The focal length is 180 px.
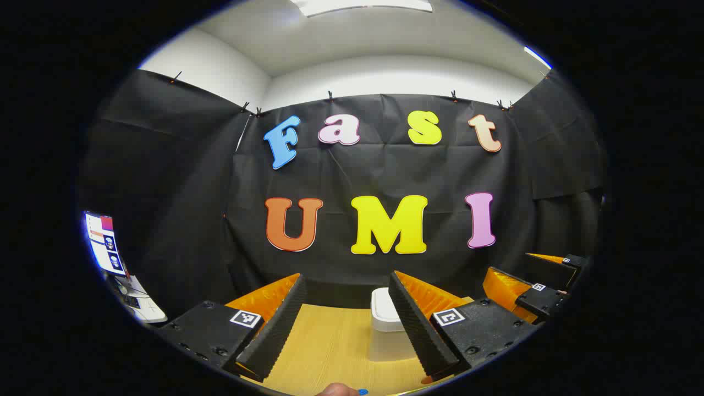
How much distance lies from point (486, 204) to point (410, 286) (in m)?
0.828

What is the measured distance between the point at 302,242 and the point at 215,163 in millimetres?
748

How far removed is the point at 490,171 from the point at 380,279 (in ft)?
2.664

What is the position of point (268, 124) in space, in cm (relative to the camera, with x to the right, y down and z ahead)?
(-57.7, -61.0, 103.8)

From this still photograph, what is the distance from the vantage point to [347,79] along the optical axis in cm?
118.5

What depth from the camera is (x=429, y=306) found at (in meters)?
0.081

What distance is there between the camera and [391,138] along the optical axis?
2.684 feet

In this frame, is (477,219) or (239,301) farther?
(477,219)

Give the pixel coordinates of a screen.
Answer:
(104, 242)

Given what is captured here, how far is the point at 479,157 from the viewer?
696 millimetres

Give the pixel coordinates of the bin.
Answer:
[384,321]

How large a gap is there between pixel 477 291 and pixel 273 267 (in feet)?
3.481

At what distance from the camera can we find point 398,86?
104.6 cm

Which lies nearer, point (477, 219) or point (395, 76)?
point (477, 219)

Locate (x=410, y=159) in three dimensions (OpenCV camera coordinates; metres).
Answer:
(0.282, -0.221, 0.780)

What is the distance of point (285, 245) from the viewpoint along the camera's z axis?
2.697ft

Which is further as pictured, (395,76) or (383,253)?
(395,76)

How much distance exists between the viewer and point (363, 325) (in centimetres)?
52.3

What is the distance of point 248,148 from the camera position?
38.34 inches
